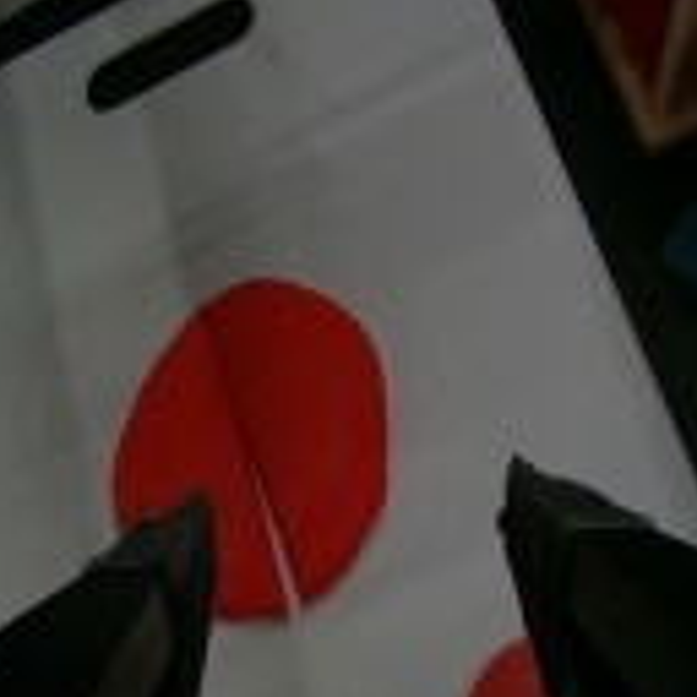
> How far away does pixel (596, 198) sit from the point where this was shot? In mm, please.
Approximately 366 millimetres
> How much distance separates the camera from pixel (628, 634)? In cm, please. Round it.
Approximately 10 centimetres
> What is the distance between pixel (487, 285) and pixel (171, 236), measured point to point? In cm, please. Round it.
Approximately 14 centimetres
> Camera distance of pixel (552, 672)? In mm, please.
Approximately 127 millimetres
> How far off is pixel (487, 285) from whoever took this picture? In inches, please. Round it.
Approximately 14 inches
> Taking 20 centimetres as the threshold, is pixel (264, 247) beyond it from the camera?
Yes
